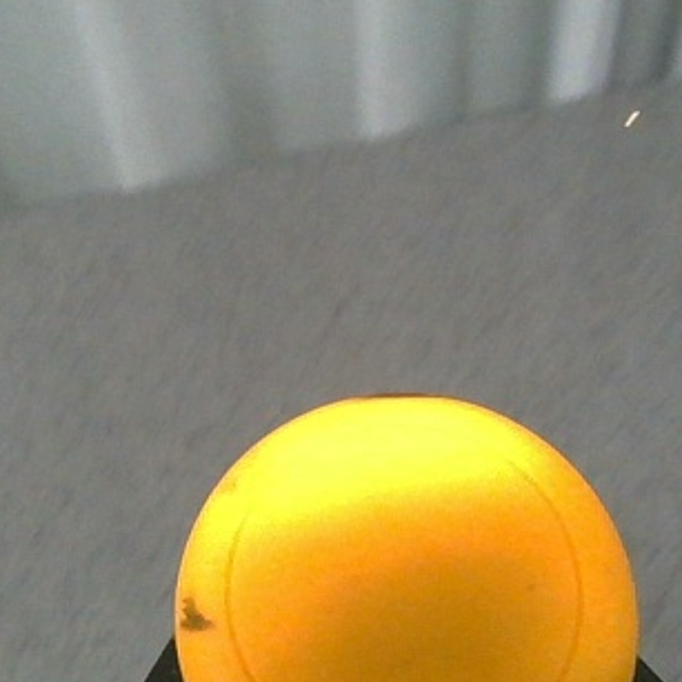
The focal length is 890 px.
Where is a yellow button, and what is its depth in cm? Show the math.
Position in the image: (407, 605)
Edge pixels: (176, 625), (636, 625)
Span in pixels = 636 − 176 = 460 px
Real span ≈ 3.7 cm
Depth = focal length × real span ÷ span in pixels = 890 × 3.7 ÷ 460 = 7.2 cm
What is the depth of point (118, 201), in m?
0.51
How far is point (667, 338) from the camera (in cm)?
39.5
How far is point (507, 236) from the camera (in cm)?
45.2
